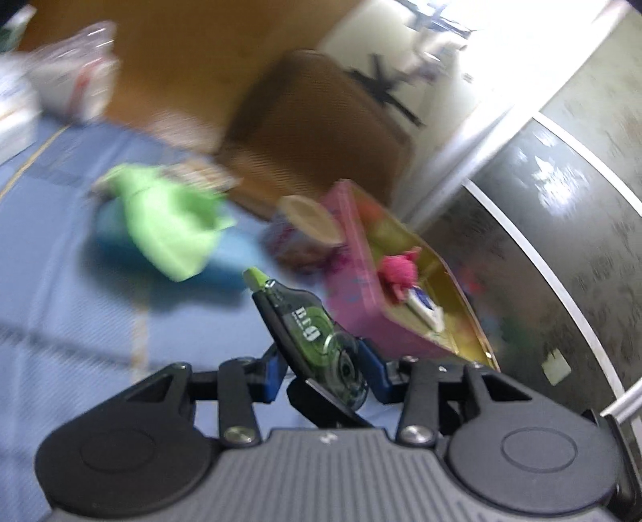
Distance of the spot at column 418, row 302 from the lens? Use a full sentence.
The spot at column 418, row 302 is at a depth of 18.9 in.
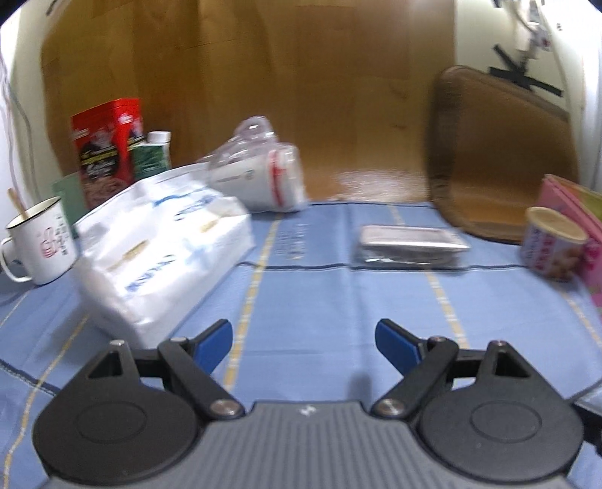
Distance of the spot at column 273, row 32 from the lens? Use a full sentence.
The spot at column 273, row 32 is at a depth of 12.1 in.
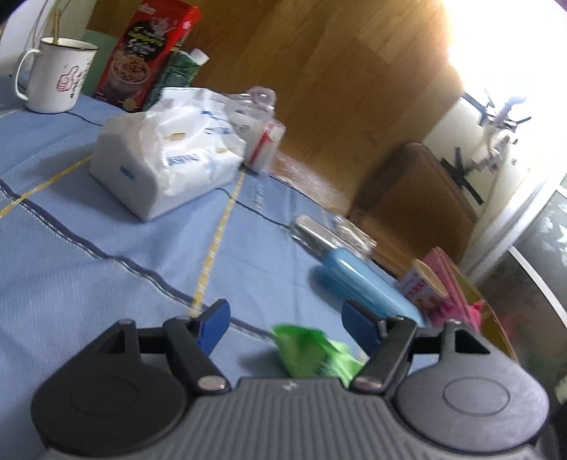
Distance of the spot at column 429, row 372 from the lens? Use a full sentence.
The spot at column 429, row 372 is at a depth of 2.3 in.
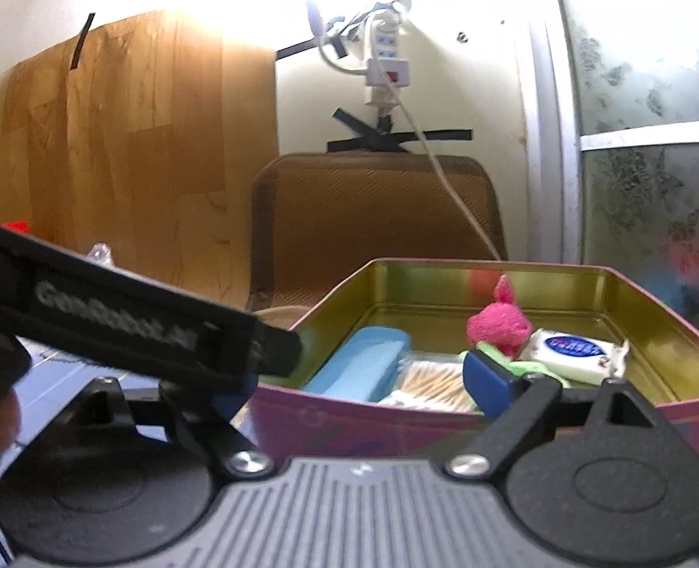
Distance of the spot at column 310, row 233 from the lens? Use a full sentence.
The spot at column 310, row 233 is at a depth of 20.3 in.
